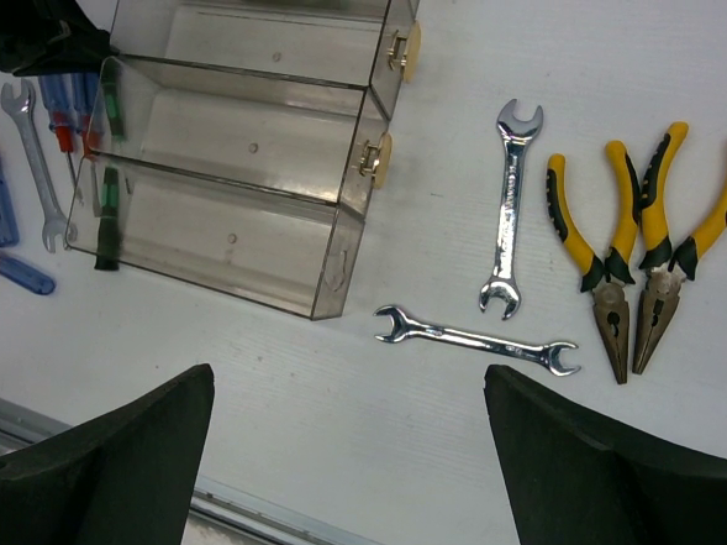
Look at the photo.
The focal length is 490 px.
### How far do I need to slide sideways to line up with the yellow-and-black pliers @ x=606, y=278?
173 mm to the right, approximately.

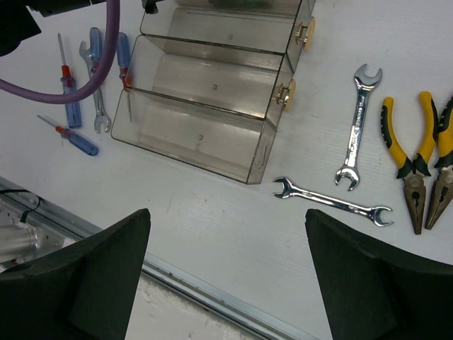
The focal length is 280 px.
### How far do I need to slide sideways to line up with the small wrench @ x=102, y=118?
220 mm to the left, approximately.

